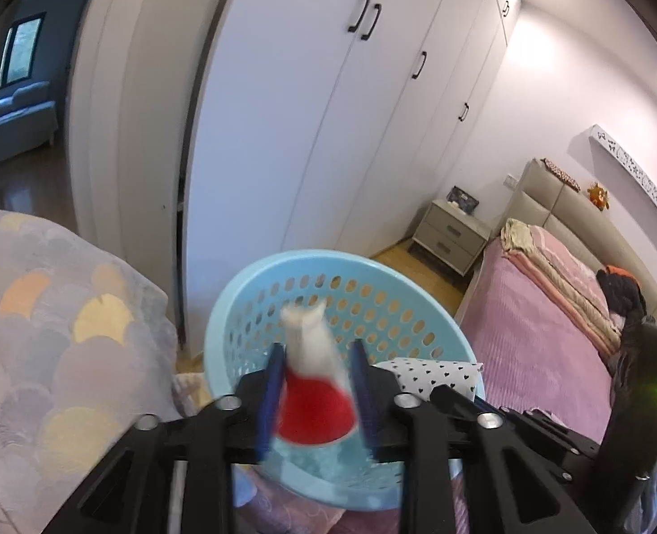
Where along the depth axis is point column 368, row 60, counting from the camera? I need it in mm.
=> Looks like 587 mm.
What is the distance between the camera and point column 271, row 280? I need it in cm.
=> Depth: 26.9 cm.
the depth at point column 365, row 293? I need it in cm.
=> Somewhere near 34.3 cm.
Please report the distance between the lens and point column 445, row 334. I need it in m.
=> Roughly 0.296 m from the viewpoint.
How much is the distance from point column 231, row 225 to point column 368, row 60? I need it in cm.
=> They're about 57.2 cm apart.
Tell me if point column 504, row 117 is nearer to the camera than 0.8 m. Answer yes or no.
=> No.
